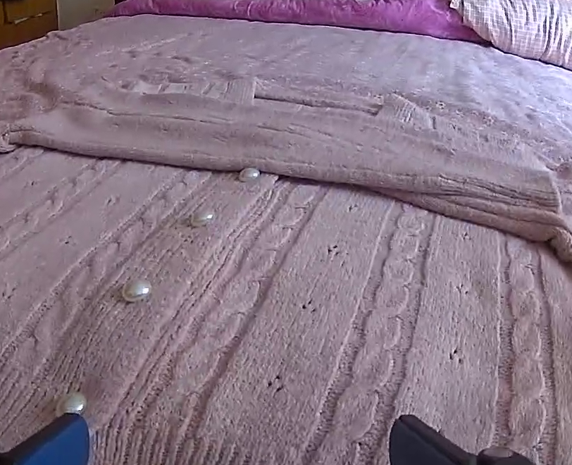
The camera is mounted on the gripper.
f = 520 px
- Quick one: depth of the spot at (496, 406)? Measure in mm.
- about 200 mm
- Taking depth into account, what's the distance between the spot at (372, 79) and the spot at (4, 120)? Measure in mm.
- about 464 mm
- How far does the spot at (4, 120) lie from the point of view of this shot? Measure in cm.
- about 48.5 cm
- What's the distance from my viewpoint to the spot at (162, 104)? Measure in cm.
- about 46.4 cm
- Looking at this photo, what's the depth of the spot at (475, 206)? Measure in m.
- about 0.328 m
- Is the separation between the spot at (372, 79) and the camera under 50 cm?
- no
